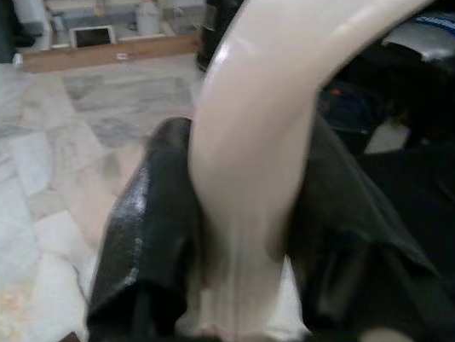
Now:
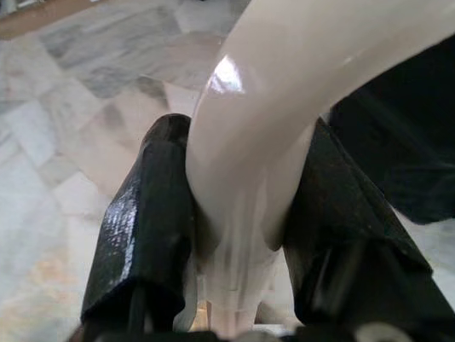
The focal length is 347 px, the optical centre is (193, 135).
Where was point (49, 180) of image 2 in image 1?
[35, 211]
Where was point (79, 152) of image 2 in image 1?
[71, 191]
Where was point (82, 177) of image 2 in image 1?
[67, 216]
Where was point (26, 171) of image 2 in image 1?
[15, 198]
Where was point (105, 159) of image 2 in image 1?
[94, 203]
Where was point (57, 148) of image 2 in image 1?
[51, 183]
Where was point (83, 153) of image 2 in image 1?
[75, 193]
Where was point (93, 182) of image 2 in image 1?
[77, 223]
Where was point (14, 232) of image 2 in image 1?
out of view
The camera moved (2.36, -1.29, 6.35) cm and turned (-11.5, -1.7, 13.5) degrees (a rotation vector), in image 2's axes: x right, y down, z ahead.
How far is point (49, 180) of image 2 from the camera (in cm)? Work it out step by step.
Match in image 1: (35, 211)
Lens distortion: small
Corrected for the turn = (35, 211) rotated by (11.5, 1.7, -13.5) degrees = (65, 172)
Disparity in x = 65 - 49 = 16 px
Pixels from centre = 65 - 193 = -128 px
Depth = (focal length × move right - pixels from centre × move ahead) / disparity = (347 × 2.36 - (-128) × 6.35) / 16 = (818.92 - (-812.8)) / 16 = 1631.72 / 16 = 102.0 cm
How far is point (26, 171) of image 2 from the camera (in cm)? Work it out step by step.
Match in image 1: (15, 198)
Lens distortion: small
Corrected for the turn = (15, 198) rotated by (11.5, 1.7, -13.5) degrees = (43, 165)
Disparity in x = 43 - 26 = 17 px
Pixels from centre = 43 - 193 = -150 px
Depth = (focal length × move right - pixels from centre × move ahead) / disparity = (347 × 2.36 - (-150) × 6.35) / 17 = (818.92 - (-952.5)) / 17 = 1771.42 / 17 = 104.2 cm
